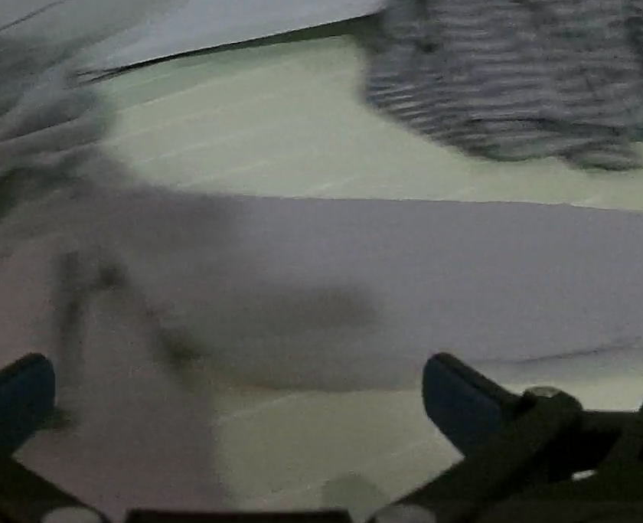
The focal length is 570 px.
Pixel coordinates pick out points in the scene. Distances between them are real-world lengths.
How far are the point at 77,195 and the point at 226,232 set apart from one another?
11.1cm

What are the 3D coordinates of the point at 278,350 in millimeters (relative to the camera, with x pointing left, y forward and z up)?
(21, 278, -44)

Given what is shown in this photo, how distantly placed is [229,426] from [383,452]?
0.070 metres

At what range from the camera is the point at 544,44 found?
0.365 meters

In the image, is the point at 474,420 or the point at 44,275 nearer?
the point at 474,420

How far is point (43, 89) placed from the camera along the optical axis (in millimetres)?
412

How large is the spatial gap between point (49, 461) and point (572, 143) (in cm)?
35.7

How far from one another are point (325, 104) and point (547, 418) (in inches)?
14.94

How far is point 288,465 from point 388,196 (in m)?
0.183

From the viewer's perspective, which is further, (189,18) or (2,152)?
(189,18)

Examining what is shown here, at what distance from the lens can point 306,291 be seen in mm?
303

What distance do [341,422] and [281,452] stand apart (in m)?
0.030

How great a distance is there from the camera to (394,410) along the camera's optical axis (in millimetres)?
251

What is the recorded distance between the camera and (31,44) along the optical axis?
0.400 meters

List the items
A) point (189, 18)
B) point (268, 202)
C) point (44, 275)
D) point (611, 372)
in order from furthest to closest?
1. point (189, 18)
2. point (268, 202)
3. point (44, 275)
4. point (611, 372)

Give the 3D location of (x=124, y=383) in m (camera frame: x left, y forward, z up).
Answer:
(0.091, 0.251, -0.058)

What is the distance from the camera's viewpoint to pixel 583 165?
0.353m

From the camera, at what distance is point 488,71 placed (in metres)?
0.374

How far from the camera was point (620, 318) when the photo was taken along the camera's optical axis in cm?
27.1

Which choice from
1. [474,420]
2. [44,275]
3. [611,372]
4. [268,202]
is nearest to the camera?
[474,420]

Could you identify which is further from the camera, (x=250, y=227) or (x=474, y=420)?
(x=250, y=227)

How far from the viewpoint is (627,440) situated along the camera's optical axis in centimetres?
7.7

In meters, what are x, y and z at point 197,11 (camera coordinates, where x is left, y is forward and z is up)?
(0.106, 0.460, 0.220)
